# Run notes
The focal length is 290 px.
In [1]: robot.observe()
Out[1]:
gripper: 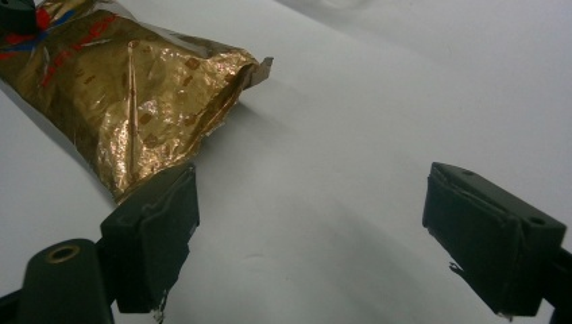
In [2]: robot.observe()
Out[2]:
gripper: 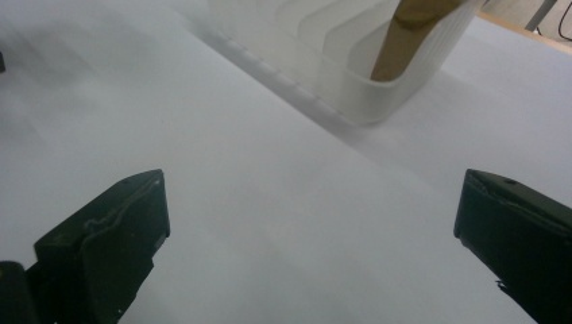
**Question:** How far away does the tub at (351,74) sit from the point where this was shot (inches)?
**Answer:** Roughly 8.4 inches.

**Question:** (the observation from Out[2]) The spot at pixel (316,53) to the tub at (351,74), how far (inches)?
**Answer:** Roughly 1.3 inches.

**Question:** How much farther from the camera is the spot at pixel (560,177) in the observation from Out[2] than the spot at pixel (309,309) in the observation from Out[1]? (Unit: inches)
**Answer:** 3.8 inches.

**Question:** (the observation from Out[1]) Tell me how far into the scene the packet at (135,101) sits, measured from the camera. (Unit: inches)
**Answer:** Roughly 6.0 inches.

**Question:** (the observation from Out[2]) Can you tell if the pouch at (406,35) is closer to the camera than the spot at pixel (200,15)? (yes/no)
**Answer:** Yes.

